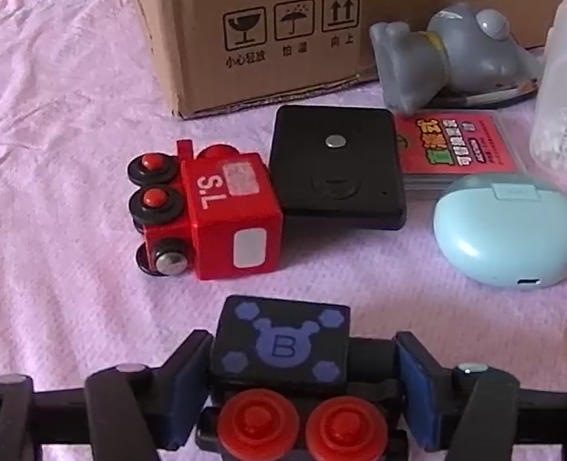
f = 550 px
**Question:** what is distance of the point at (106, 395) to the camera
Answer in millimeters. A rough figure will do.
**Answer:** About 90 millimeters

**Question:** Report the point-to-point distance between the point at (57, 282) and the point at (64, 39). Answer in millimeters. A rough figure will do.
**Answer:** About 218 millimeters

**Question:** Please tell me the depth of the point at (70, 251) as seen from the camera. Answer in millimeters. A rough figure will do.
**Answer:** About 201 millimeters

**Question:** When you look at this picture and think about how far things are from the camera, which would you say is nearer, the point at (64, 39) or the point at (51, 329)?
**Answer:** The point at (51, 329)

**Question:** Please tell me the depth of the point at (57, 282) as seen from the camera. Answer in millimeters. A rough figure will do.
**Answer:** About 190 millimeters

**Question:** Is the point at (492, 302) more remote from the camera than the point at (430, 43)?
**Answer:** No

